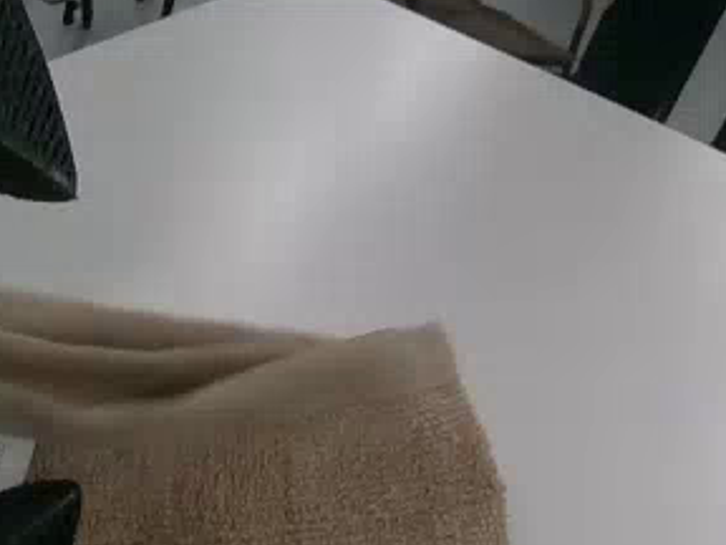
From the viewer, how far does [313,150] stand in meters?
0.50

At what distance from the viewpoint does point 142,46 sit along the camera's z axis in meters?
0.54

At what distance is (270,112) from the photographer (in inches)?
20.49

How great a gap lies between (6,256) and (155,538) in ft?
0.47

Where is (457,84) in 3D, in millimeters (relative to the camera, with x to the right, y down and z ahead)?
(62, -121, 649)

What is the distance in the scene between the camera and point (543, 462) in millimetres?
343

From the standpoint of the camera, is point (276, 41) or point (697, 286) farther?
point (276, 41)

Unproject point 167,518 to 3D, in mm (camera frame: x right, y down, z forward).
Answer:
(-49, 63, 252)

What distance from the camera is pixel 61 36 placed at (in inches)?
51.19

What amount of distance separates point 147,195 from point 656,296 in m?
0.25

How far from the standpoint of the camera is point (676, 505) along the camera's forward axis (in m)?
0.34

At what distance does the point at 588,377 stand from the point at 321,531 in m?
0.18

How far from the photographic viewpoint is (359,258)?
42.4cm

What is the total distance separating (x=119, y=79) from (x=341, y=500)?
29.5 centimetres

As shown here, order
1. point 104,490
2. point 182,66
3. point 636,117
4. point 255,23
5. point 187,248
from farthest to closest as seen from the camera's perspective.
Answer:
1. point 636,117
2. point 255,23
3. point 182,66
4. point 187,248
5. point 104,490

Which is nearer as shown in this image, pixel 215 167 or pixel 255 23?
pixel 215 167

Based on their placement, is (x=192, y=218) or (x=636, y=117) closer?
(x=192, y=218)

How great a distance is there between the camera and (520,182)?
0.55 meters

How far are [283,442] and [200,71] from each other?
1.002 ft

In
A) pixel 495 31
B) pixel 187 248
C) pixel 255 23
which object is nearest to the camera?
pixel 187 248

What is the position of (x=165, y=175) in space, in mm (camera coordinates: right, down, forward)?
(-84, -41, 433)

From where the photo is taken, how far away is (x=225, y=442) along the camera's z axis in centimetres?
27.1

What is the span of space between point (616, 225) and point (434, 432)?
282 mm
